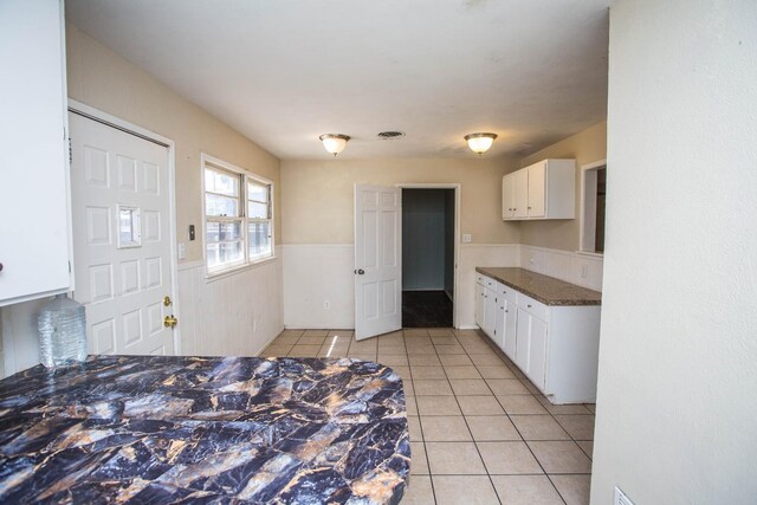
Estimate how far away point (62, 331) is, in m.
1.495
